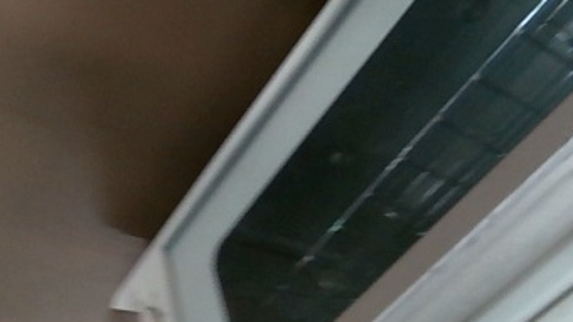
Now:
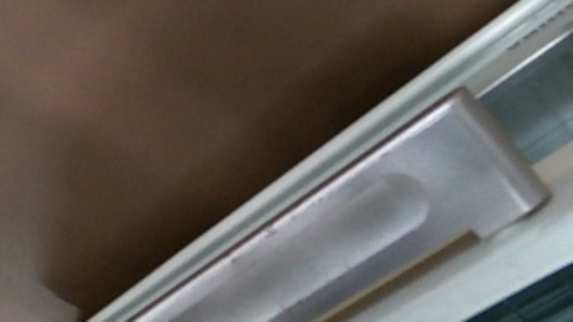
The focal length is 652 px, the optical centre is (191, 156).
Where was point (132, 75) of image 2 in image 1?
[122, 3]
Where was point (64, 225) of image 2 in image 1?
[106, 163]
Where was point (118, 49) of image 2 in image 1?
out of view
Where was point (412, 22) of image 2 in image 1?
out of view
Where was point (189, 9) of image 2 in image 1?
out of view
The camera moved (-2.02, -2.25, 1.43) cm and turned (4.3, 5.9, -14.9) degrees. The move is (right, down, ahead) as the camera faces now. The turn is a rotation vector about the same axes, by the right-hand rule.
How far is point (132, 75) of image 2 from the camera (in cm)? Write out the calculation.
In image 1: (122, 3)
Lens distortion: small
With the camera's turn undone = (122, 3) rotated by (-4.3, -5.9, 14.9) degrees = (91, 31)
Parallax in y = 31 − 75 = -44 px
Pixels from centre = 31 − 156 = -125 px
Depth = (focal length × move down − pixels from centre × move ahead) ÷ parallax = (652 × (-2.25) − (-125) × 1.43) ÷ (-44) = (-1467 − (-178.75)) ÷ (-44) = -1288.25 ÷ (-44) = 29.3 cm
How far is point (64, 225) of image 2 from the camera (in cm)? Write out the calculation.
In image 1: (106, 163)
Lens distortion: small
With the camera's turn undone = (106, 163) rotated by (-4.3, -5.9, 14.9) degrees = (32, 181)
Parallax in y = 181 − 225 = -44 px
Pixels from centre = 181 − 156 = 25 px
Depth = (focal length × move down − pixels from centre × move ahead) ÷ parallax = (652 × (-2.25) − 25 × 1.43) ÷ (-44) = (-1467 − 35.75) ÷ (-44) = -1502.75 ÷ (-44) = 34.2 cm
